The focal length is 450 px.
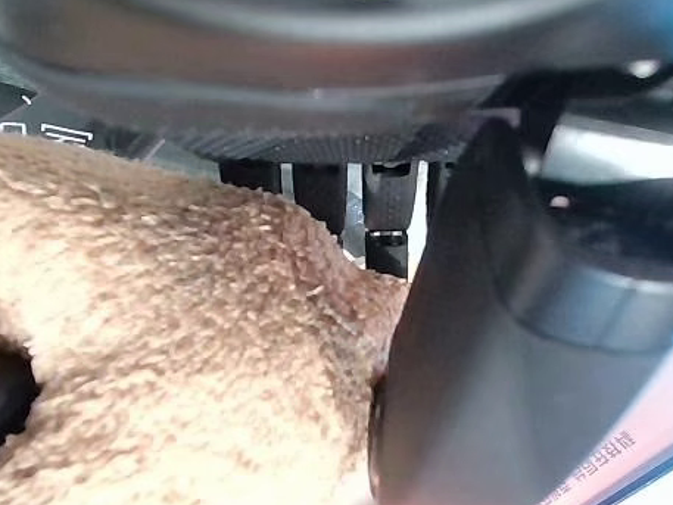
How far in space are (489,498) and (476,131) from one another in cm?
6.4

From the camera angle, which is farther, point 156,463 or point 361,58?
point 156,463

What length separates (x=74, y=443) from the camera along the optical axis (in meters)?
0.074

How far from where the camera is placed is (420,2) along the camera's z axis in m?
0.048

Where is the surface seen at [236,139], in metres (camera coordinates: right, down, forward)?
(-0.015, -0.017, 0.070)

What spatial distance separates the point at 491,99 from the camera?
0.057m

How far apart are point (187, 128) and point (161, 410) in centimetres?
4.7

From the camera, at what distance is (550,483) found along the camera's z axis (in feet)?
0.240

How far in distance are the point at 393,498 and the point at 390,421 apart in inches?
0.69

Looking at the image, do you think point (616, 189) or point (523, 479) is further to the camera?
point (523, 479)

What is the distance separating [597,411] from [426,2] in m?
0.056

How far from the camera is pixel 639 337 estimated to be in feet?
0.170

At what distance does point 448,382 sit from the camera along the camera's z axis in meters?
0.067

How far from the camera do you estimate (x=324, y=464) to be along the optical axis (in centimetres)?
8.4

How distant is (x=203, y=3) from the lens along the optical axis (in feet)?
0.158

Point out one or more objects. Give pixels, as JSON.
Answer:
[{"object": "cloth", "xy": [142, 396]}]

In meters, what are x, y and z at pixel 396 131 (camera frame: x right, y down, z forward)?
(0.009, -0.017, 0.066)
